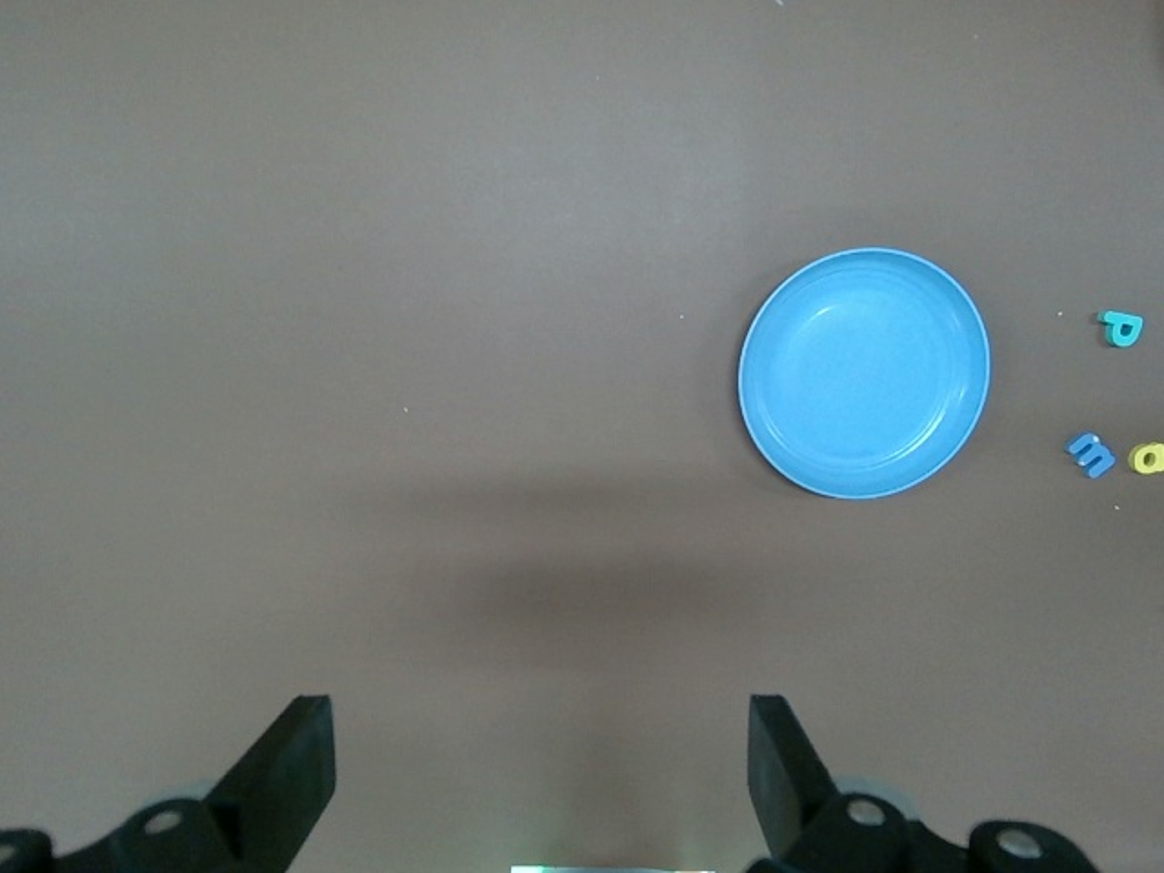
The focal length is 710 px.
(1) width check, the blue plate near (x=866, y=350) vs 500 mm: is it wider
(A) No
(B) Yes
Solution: (A)
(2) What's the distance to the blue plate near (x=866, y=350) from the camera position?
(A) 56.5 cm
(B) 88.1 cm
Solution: (A)
